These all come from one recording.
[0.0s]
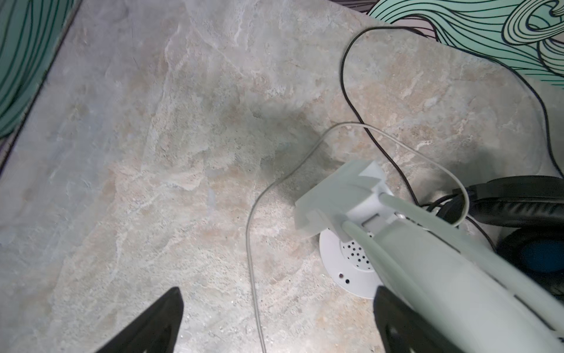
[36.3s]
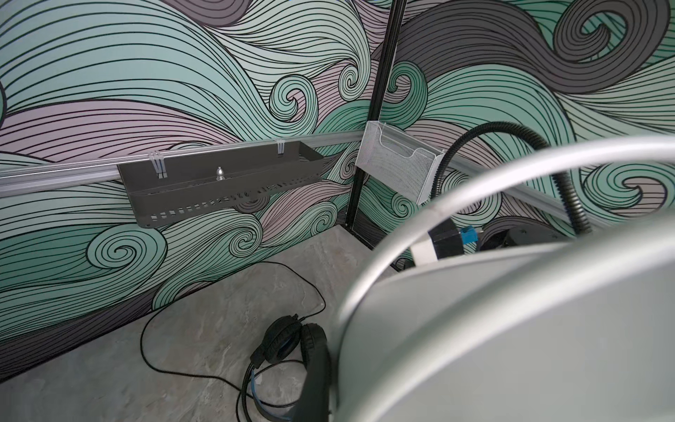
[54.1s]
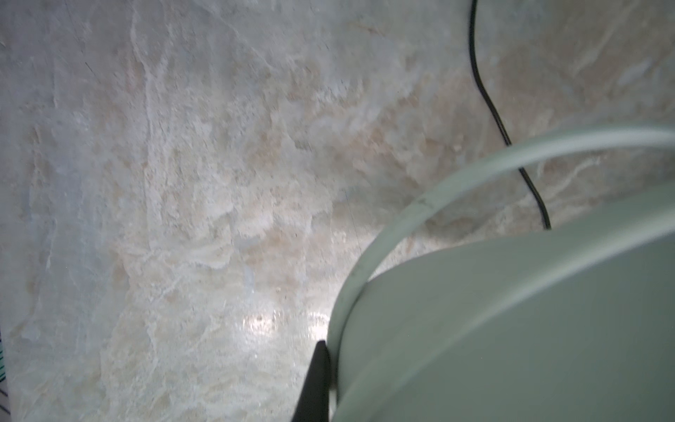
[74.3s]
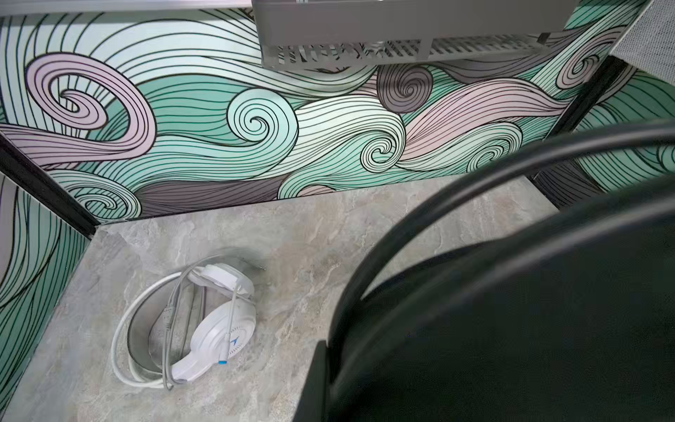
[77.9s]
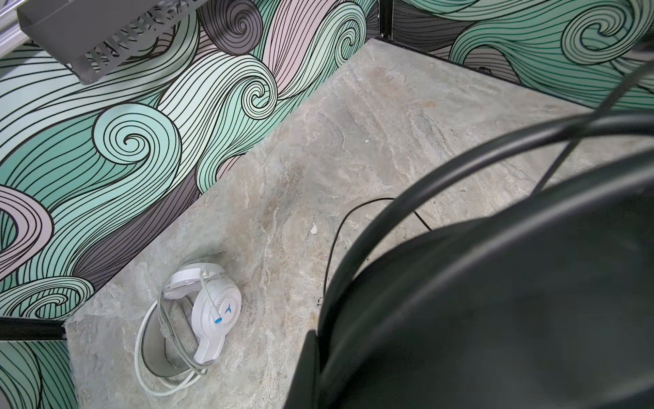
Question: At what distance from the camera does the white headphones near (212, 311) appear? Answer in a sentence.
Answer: I'd estimate 38.2 cm.

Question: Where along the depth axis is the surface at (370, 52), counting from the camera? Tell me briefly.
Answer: 71.2 cm.

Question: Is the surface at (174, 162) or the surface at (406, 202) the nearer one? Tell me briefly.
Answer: The surface at (406, 202), it seems.

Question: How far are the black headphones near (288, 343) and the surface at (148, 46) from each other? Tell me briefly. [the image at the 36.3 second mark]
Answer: Looks like 62.7 cm.

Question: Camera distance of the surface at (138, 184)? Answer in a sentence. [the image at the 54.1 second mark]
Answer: I'd say 20.1 cm.

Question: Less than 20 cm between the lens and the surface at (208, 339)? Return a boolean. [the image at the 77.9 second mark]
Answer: False

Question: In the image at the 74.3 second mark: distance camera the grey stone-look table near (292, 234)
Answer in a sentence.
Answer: That's 54.8 cm.

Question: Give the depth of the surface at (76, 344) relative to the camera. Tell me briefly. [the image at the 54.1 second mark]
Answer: Estimated at 22.2 cm.

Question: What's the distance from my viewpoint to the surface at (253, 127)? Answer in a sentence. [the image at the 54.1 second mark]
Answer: I'd say 20.0 cm.

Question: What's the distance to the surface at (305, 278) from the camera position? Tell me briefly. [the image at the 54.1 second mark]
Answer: Approximately 22.7 cm.

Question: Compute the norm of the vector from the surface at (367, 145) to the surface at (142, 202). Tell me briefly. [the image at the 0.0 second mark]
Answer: About 31.5 cm, straight-line.

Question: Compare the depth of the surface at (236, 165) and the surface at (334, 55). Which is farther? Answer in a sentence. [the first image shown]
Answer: The surface at (334, 55) is deeper.

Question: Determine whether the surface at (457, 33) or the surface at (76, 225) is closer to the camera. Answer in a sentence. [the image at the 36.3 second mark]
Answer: The surface at (76, 225) is in front.

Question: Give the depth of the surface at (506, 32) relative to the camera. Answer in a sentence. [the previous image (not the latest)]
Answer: That's 29.8 cm.

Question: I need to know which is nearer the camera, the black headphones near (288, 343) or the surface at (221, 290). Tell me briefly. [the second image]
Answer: Should be the black headphones near (288, 343).

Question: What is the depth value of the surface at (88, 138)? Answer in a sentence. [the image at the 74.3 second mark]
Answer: It's 45.2 cm away.

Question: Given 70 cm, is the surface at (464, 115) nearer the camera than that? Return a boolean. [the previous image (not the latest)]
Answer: True

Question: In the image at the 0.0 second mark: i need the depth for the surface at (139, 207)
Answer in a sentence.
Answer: That's 23.0 cm.

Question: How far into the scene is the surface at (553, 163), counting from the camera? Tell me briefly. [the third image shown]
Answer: 22.4 cm or so.

